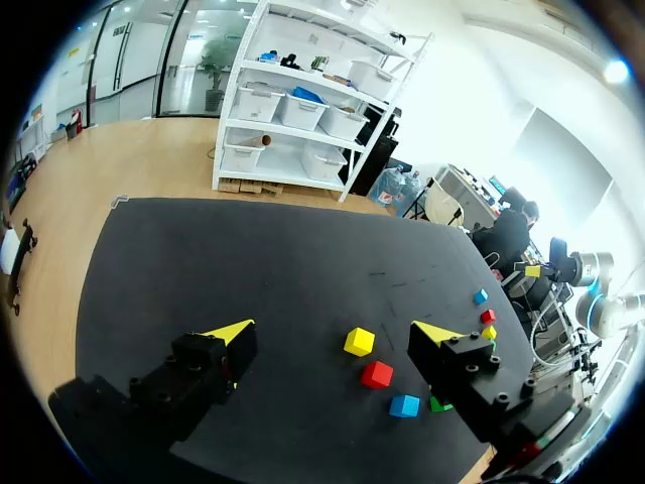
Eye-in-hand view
How far is the spot at (172, 128) from me, looking through this camera?
5.5 ft
Which lies at a shorter distance from the camera: the spot at (475, 230) or the spot at (498, 255)?
The spot at (498, 255)
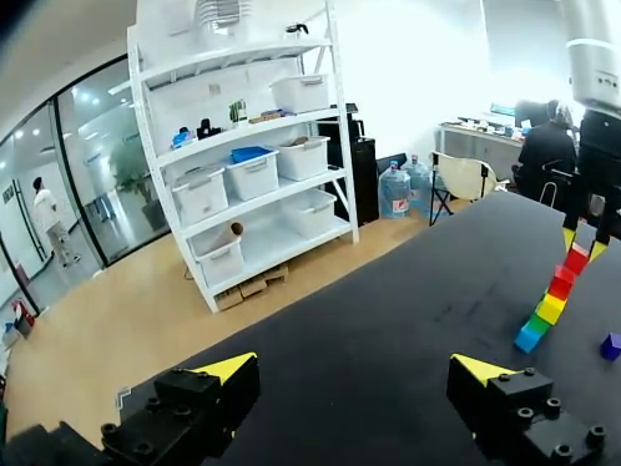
How far is the spot at (528, 273) from me, looking through this camera?
1.2 ft
Which lies at a shorter distance from the camera: the spot at (278, 122) or the spot at (385, 243)?
The spot at (278, 122)
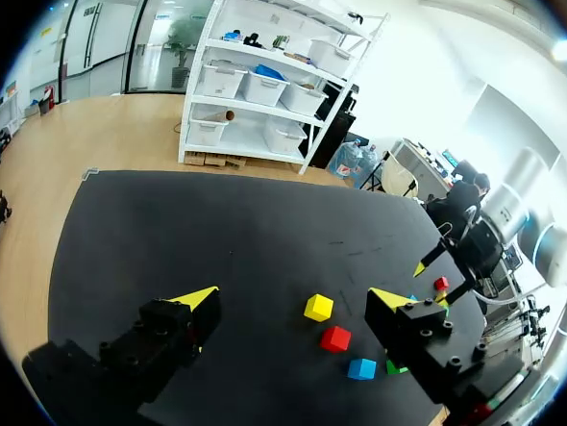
How far is the spot at (459, 213) from me, looking through this camera?
4.4 ft
Which lies at a shorter distance from the camera: the spot at (408, 75) or the spot at (325, 62)?
The spot at (325, 62)
